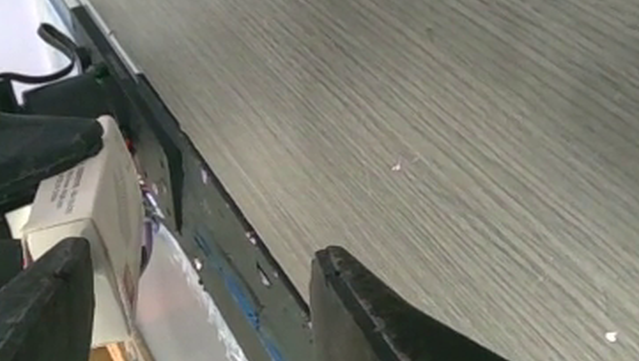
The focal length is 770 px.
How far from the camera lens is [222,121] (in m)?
0.359

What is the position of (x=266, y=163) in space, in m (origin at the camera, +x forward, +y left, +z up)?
(0.325, 0.023, 0.007)

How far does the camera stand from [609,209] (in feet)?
0.527

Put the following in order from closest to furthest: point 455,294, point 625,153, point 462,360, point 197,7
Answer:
1. point 462,360
2. point 625,153
3. point 455,294
4. point 197,7

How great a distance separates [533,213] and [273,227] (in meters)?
0.175

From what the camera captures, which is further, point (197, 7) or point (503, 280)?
point (197, 7)

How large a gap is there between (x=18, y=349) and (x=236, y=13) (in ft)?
0.752

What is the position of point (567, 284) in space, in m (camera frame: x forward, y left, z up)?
(0.179, -0.054, -0.023)

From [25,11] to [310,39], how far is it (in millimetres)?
612

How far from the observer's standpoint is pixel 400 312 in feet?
0.344

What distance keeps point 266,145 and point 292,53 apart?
0.204 feet

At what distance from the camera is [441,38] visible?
189 millimetres

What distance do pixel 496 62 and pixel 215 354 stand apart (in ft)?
1.305

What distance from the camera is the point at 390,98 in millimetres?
219

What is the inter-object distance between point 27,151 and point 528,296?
0.124 meters

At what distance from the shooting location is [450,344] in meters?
0.095

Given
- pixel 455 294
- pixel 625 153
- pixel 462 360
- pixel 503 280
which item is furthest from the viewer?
pixel 455 294

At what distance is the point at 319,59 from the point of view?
0.820ft

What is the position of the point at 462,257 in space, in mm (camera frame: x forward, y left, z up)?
(214, -38, -21)

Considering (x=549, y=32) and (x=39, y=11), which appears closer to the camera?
(x=549, y=32)

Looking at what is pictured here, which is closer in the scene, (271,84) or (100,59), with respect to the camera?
(271,84)

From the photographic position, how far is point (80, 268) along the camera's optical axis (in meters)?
0.125

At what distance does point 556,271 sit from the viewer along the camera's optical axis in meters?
0.181
